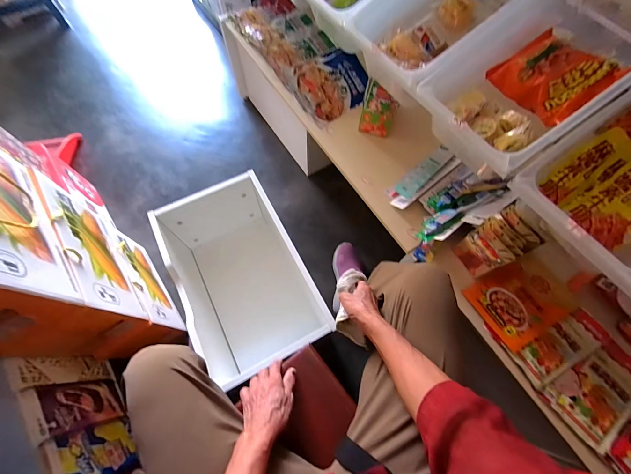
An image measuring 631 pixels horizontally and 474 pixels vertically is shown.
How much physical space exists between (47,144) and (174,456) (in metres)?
1.15

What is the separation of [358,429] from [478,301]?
1.223ft

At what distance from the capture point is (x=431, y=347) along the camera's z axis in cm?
43.5

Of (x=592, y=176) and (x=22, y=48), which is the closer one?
(x=592, y=176)

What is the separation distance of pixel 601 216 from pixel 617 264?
0.11 meters

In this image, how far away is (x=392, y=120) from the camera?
2.456 ft

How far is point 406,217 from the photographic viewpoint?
0.68 m

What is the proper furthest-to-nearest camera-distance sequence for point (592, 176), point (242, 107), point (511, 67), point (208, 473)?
point (242, 107) > point (511, 67) > point (592, 176) > point (208, 473)

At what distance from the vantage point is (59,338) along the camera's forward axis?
50.1 centimetres

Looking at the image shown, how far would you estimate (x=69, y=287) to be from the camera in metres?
0.47

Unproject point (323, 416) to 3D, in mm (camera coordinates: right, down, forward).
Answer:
(14, 300, 480)

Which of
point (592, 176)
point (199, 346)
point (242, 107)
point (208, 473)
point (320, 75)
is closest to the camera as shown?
point (208, 473)

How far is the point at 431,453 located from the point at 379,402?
12.2cm

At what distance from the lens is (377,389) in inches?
17.67

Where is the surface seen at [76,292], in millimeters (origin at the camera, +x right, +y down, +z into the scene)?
(-399, 93, 478)

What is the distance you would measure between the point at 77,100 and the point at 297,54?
0.98 m

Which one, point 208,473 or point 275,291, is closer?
point 208,473

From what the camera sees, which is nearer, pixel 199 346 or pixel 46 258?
pixel 46 258

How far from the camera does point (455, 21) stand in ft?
1.87

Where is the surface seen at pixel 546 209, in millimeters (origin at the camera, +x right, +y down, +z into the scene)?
(310, -37, 385)

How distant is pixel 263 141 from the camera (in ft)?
3.92

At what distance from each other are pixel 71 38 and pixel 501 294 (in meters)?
1.97

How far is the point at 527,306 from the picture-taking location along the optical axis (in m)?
0.60
